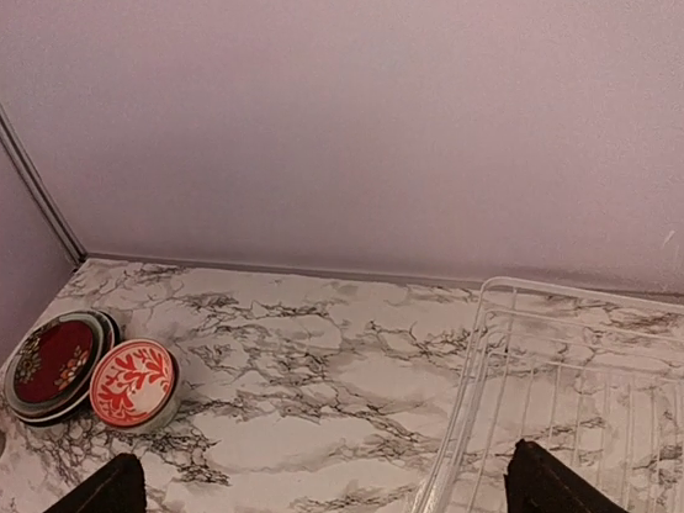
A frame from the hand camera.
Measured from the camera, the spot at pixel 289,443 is forty-three centimetres away.
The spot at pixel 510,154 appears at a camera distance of forty-four centimetres.
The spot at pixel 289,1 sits thirty-nine centimetres from the camera.
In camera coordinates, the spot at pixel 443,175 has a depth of forty-eight centimetres.
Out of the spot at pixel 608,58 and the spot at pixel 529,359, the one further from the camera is the spot at pixel 529,359.
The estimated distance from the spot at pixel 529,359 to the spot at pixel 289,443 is twenty-nine centimetres.
